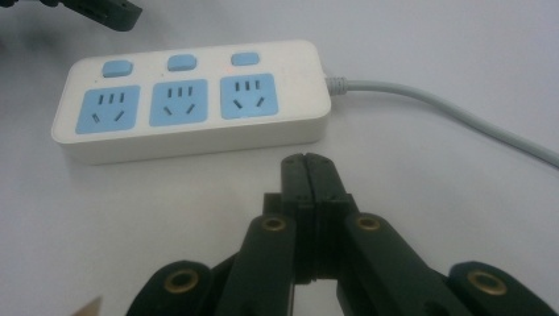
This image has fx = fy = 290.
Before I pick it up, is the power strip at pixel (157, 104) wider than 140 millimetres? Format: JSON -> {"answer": false}
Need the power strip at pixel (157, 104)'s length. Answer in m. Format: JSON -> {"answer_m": 0.164}
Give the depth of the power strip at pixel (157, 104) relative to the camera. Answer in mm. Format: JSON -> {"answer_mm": 174}
